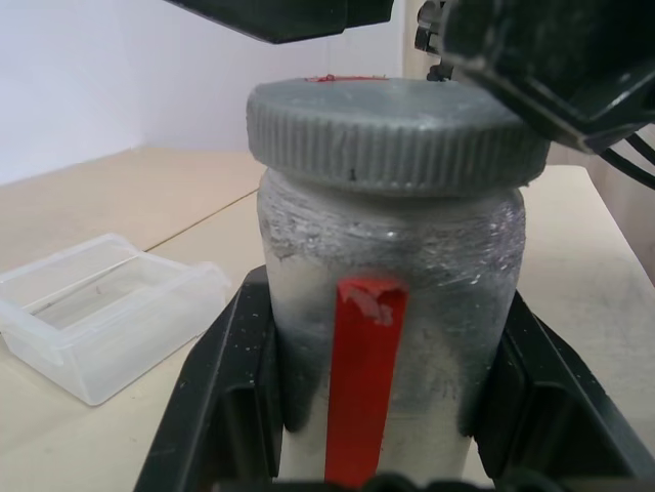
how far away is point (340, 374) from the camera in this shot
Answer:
Its depth is about 0.061 m.
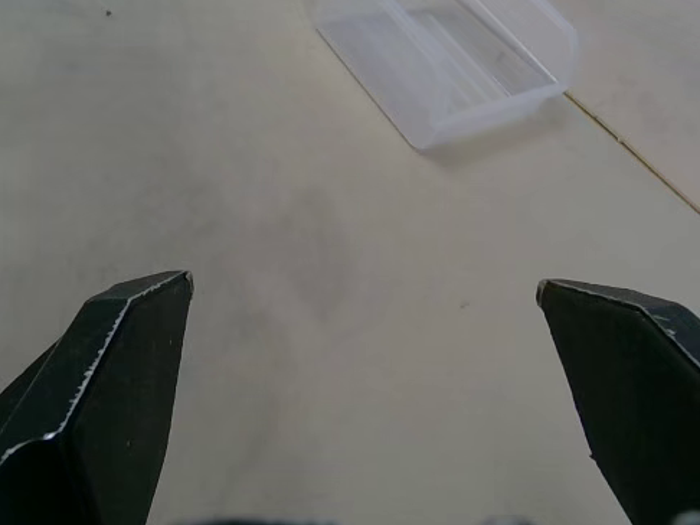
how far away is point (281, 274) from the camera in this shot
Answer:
Its depth is about 0.190 m.
